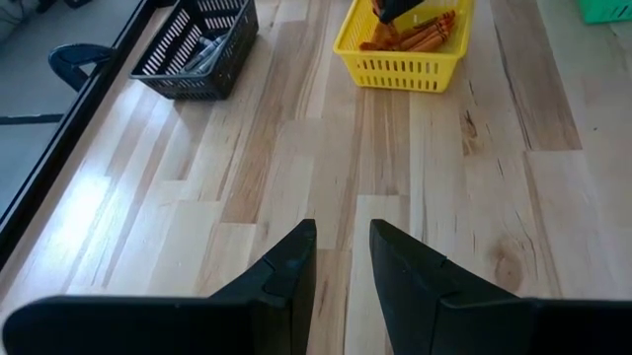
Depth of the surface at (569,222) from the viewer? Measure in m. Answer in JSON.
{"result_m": 0.227}

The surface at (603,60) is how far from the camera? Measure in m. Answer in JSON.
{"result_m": 0.285}

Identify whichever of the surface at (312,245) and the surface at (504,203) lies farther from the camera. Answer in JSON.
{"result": "surface at (504,203)"}

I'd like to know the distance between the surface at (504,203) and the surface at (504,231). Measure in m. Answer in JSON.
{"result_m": 0.023}

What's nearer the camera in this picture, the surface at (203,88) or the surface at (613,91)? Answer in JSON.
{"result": "surface at (613,91)"}

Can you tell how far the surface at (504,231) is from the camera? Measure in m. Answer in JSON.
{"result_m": 0.235}

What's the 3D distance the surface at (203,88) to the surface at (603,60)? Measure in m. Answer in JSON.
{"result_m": 0.391}

